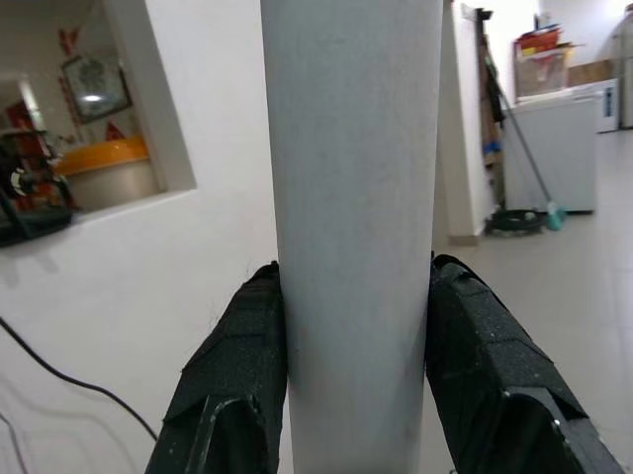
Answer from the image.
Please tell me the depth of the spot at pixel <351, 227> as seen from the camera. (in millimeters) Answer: 72 mm
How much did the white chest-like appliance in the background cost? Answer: The photo can't tell me that.
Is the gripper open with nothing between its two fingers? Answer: No, it isn't.
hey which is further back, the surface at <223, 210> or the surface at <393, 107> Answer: the surface at <223, 210>
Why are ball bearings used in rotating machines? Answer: They reduce friction between the moving parts so that they turn more easily.
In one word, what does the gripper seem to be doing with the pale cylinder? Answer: Grasping
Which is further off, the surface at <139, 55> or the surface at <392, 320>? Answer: the surface at <139, 55>
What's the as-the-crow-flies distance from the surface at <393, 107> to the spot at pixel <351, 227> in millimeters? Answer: 22 mm
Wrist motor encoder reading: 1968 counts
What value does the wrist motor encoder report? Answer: The wrist motor encoder reports 1968 counts.
